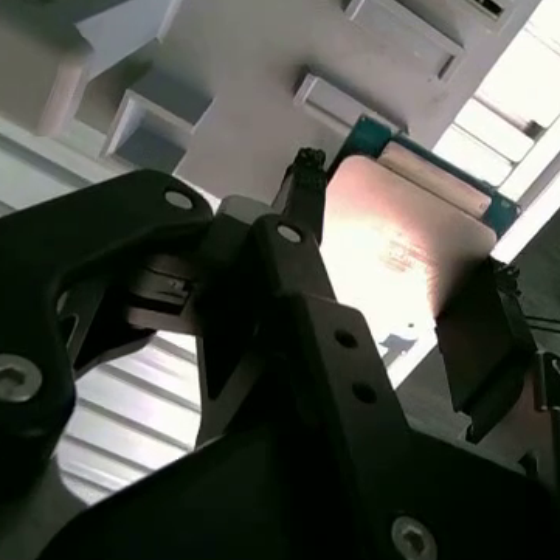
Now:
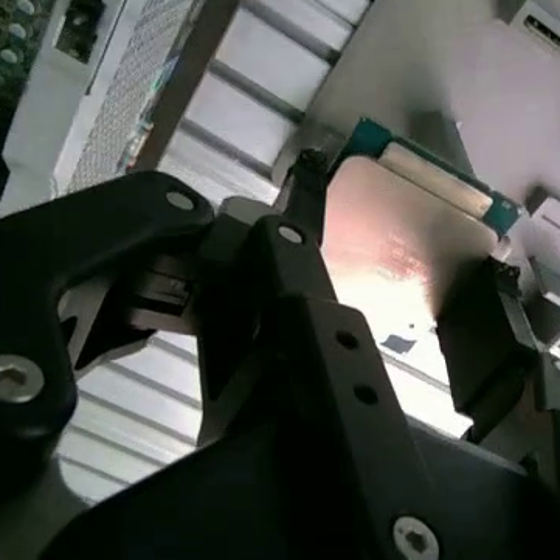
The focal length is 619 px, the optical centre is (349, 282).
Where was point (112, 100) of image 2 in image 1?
out of view
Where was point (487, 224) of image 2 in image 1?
moved
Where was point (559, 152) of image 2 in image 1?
[321, 18]
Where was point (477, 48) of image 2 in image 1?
out of view
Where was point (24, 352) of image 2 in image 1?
on the gripper
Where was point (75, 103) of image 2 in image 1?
out of view
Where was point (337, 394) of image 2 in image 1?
on the gripper
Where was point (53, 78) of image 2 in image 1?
out of view
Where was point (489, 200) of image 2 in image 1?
moved
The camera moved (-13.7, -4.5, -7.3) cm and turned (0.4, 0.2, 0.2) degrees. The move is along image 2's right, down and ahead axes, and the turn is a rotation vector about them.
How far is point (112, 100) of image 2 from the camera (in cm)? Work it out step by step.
Same point in image 1: out of view, so can't triangulate
Estimated depth ≈ 22.2 cm
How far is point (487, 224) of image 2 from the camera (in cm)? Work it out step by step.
Same point in image 1: it moved, so can't triangulate
Estimated depth ≈ 14.3 cm
